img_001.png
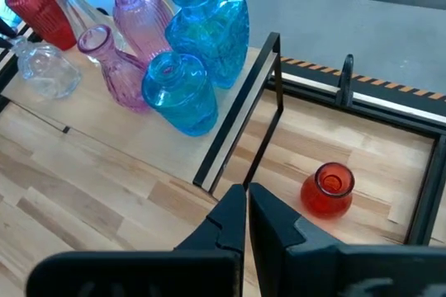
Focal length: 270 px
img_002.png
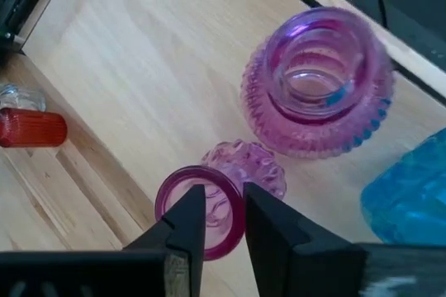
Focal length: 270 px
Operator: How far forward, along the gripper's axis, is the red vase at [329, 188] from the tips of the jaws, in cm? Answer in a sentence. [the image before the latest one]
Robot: For the fingertips to be even with the red vase at [329, 188], the arm must advance 19.2 cm.
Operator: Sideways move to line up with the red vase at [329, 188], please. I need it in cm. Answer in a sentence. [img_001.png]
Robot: Laterally, the red vase at [329, 188] lies away from the gripper tips by 12.1 cm to the right.
